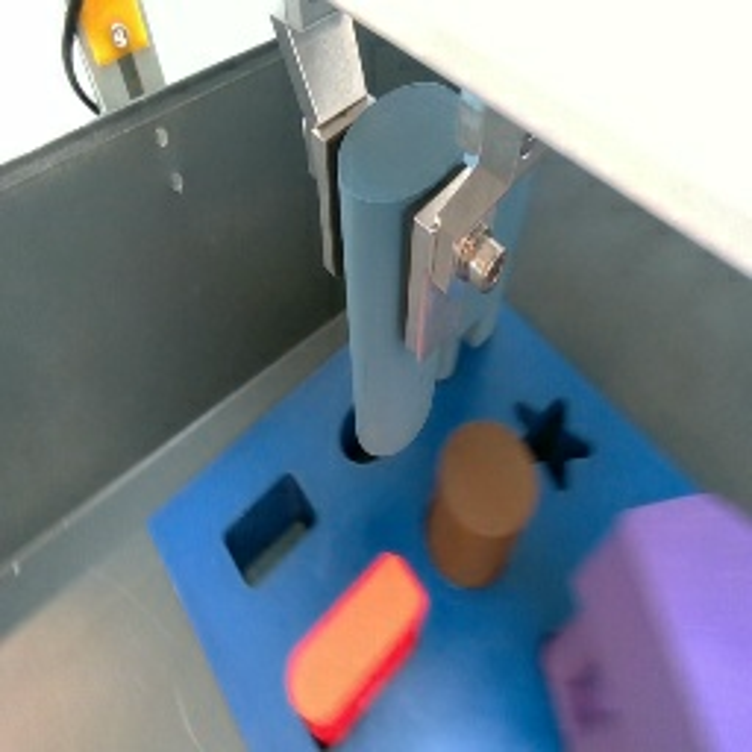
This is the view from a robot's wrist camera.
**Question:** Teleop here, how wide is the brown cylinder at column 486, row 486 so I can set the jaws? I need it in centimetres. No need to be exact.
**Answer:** 4cm

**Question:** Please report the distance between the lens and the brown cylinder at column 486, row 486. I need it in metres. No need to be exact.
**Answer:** 0.19m

